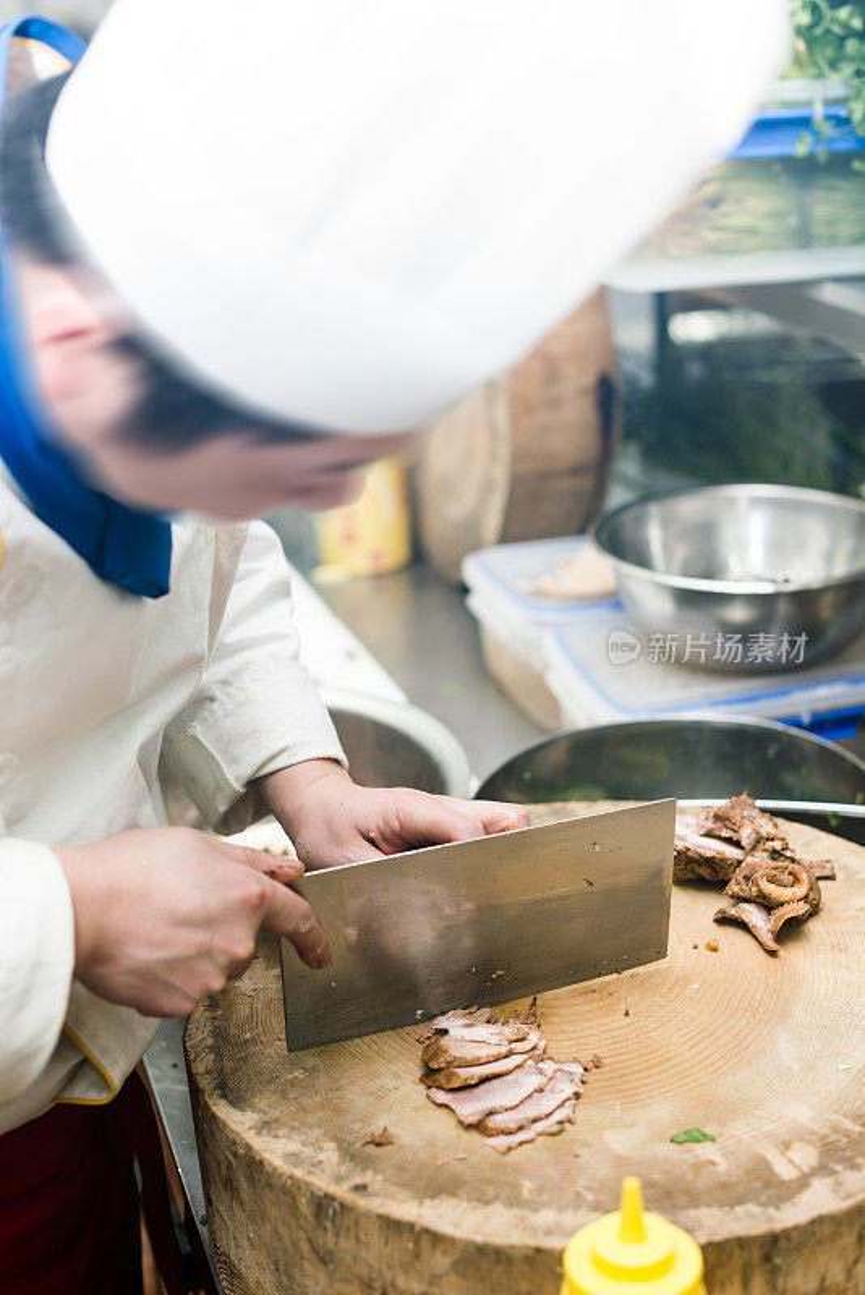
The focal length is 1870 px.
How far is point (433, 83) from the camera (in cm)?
61.3
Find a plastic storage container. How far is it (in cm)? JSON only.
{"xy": [524, 617], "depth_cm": 171.1}
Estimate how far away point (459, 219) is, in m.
0.622
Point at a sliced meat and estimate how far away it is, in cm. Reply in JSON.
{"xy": [491, 1093], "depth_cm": 83.9}
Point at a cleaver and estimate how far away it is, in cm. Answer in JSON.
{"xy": [481, 923], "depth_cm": 89.8}
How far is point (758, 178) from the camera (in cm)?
152.9
